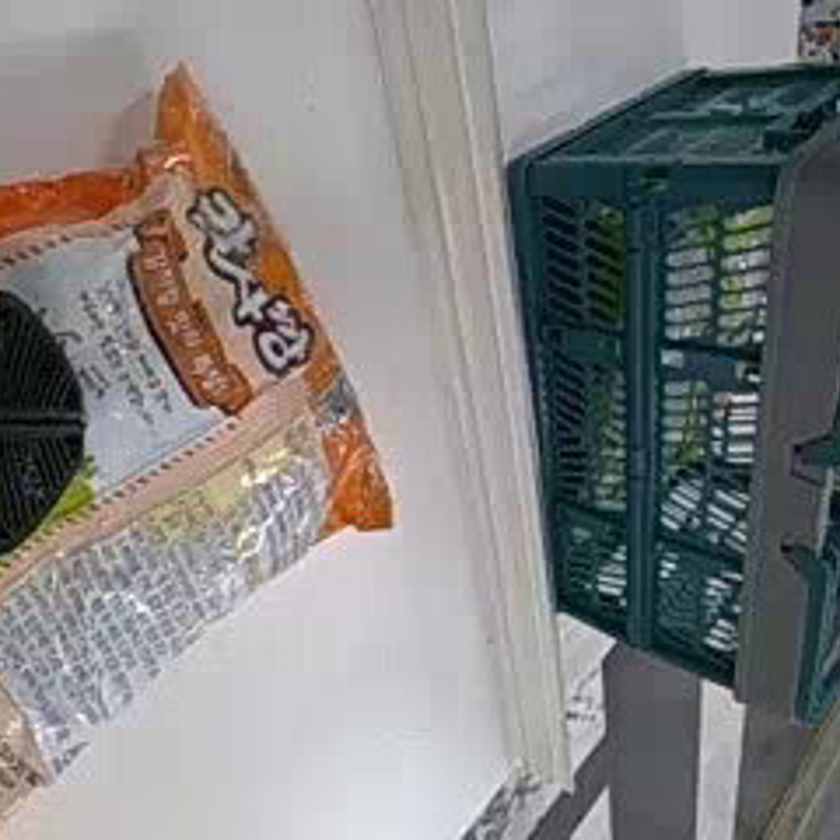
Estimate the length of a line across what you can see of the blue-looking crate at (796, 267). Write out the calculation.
Real size ≈ 33.3 cm
Opposite edges: (644, 644), (789, 67)
Apparent size = √((789 - 644)² + (644 - 67)²) = 595 px
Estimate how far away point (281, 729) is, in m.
0.359
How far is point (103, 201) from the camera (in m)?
0.213
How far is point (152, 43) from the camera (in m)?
0.236
